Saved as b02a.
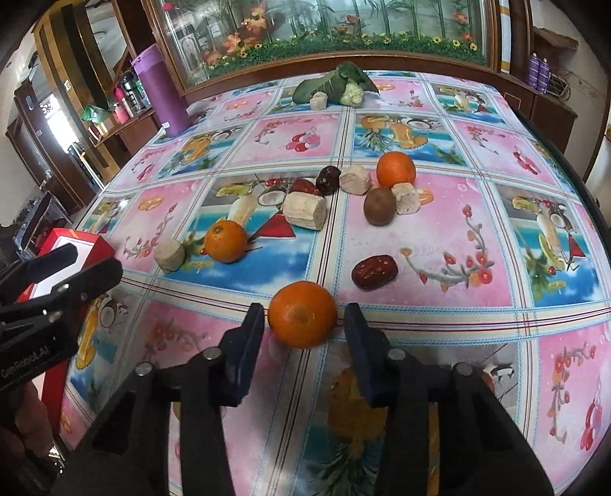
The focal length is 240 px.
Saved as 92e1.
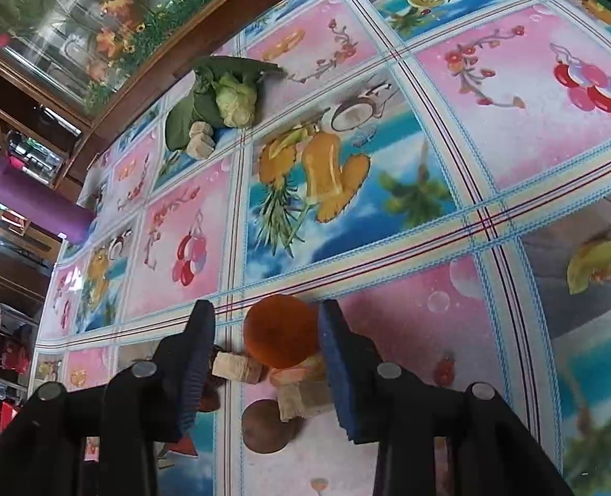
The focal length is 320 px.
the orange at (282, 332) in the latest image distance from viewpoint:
5.2 inches
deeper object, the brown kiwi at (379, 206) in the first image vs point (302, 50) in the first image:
Point (302, 50) in the first image
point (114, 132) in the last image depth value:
46.8 inches
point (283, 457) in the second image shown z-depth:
5.1 inches
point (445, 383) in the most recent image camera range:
4.3 inches
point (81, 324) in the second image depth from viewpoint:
12.1 inches
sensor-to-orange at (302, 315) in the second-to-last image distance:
4.1 inches
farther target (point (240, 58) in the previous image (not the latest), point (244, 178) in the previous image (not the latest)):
Point (240, 58) in the previous image (not the latest)
